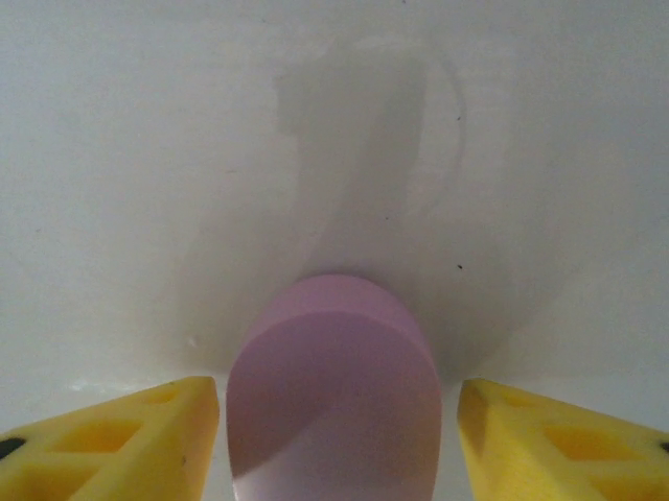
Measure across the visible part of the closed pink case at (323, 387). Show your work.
Physical span ~ 3.9 cm
Edge pixels: (227, 387), (439, 387)
Span in pixels = 439 - 227 = 212 px
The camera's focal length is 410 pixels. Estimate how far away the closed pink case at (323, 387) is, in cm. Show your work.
Distance = focal length * physical span / span in pixels = 410 * 3.9 / 212 = 7.5 cm
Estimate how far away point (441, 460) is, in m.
0.108
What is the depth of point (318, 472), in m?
0.078
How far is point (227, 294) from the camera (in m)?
0.095
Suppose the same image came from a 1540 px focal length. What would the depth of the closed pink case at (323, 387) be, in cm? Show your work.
Distance = focal length * physical span / span in pixels = 1540 * 3.9 / 212 = 28.3 cm
